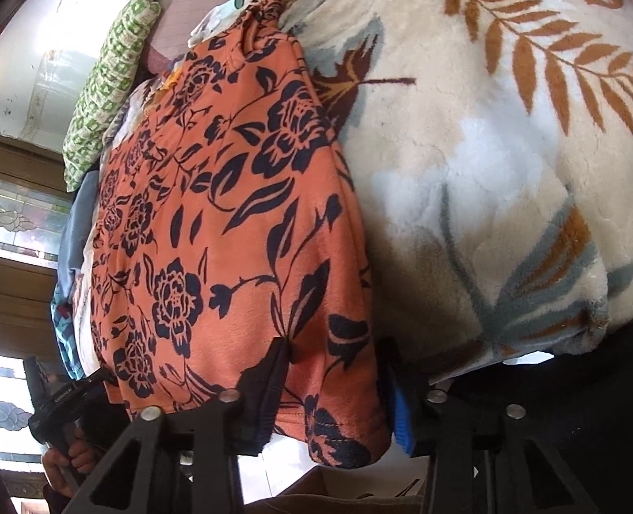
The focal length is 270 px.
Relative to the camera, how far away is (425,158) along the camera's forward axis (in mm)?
93

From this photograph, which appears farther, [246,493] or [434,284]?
[246,493]

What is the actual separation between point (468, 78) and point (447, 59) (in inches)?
0.66

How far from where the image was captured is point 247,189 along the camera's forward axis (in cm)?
14.0

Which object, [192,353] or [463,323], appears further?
[192,353]

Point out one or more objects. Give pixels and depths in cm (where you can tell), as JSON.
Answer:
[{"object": "green patterned pillow", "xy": [108, 71]}, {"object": "window", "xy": [11, 207]}, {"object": "blanket", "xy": [501, 159], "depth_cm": 7.2}]

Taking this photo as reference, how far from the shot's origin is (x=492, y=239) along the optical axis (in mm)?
77

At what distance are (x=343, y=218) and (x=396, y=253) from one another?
0.024 m

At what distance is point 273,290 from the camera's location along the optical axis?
122 millimetres

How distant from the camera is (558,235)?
0.207 feet

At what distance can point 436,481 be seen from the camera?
0.132ft

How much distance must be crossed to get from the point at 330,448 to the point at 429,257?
0.084 metres

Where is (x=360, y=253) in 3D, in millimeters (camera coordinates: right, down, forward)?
(16, -2, 100)

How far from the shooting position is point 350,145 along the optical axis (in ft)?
0.389

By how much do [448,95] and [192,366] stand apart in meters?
0.203

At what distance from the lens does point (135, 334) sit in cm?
21.0

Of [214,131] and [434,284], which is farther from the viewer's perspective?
[214,131]

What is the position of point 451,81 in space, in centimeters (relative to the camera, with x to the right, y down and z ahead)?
(5.5, -7.5, 8.6)
